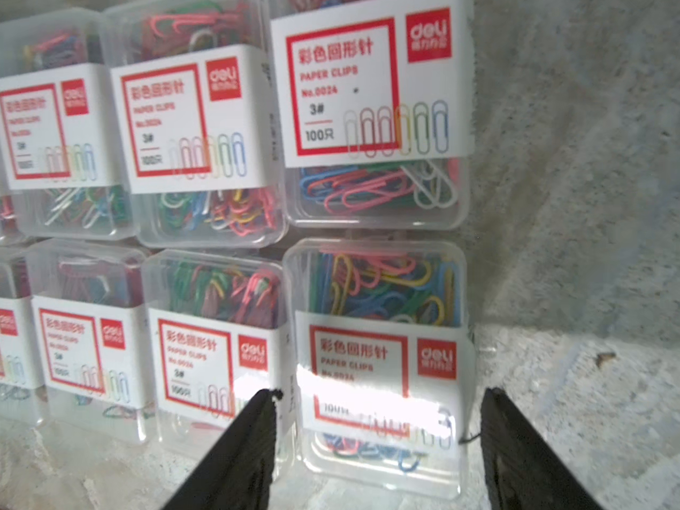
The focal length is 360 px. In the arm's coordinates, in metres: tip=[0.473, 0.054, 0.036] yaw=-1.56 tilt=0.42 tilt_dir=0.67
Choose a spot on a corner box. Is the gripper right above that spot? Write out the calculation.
Corner box: at (383, 288)
Where the gripper would land: (378, 401)
Offset right in the image ≈ 0.000 m
Offset up in the image ≈ 0.029 m
Image right, in the arm's axes = (cos(yaw), sin(yaw)) = (cos(-1.56), sin(-1.56)) = (0.011, -1.000)
Image up, in the arm's axes = (-sin(yaw), cos(yaw)) = (1.000, 0.011)
Move = offset right × image right + offset up × image up = 0.000 × (0.011, -1.000) + 0.029 × (1.000, 0.011) = (0.029, 0.000) m
Target = tip + move = (0.473, 0.054) + (0.029, 0.000) = (0.502, 0.054) m
Distance to move = √(0.029² + 0.000²) = 0.029 m
Lined up (within 0.02 m)? 0.029 ≥ 0.02, so no
